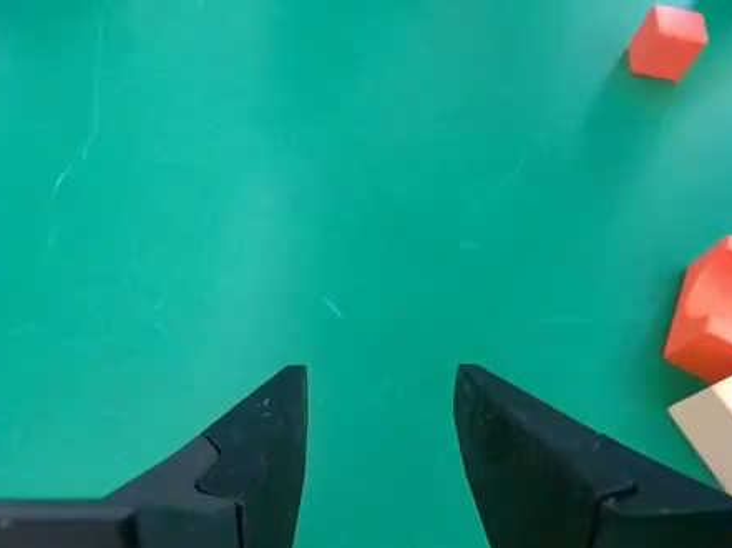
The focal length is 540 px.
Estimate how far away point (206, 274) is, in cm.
23.3
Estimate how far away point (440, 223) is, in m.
0.264
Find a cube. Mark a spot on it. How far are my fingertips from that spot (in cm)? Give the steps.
Where the fingertips would meet: at (381, 399), depth: about 11.0 cm
Cube: at (668, 44), depth: about 32.6 cm
Forward = object depth - fingertip depth = 32.6 - 11.0 = 21.6 cm
Right of the fingertips: about 19.6 cm
Down from the fingertips: about -17.9 cm
Straight-line distance = sqrt(forward^2 + right^2 + down^2) = sqrt(21.6^2 + 19.6^2 + (-17.9)^2) = 34.2 cm
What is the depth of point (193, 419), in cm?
20.2
